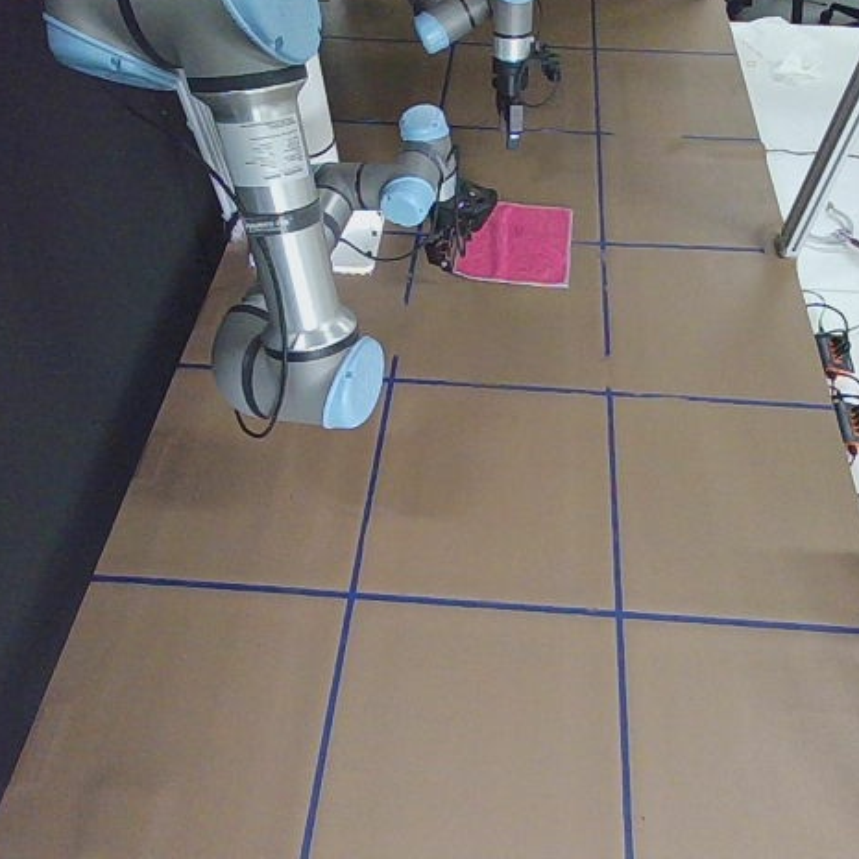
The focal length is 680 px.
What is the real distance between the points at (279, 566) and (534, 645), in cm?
40.6
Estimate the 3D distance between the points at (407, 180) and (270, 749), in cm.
83.3
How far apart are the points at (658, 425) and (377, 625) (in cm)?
57.8
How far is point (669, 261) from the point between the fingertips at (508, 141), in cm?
43.4
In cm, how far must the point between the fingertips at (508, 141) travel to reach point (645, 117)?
47.3
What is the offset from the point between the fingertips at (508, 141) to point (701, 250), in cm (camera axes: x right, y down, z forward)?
40.9, 24.3, -2.6
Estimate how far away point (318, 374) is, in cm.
80.5
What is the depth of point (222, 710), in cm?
93.1
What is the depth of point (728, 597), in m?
1.024
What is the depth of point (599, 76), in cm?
185.5
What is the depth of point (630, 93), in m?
1.800
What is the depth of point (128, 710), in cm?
93.3
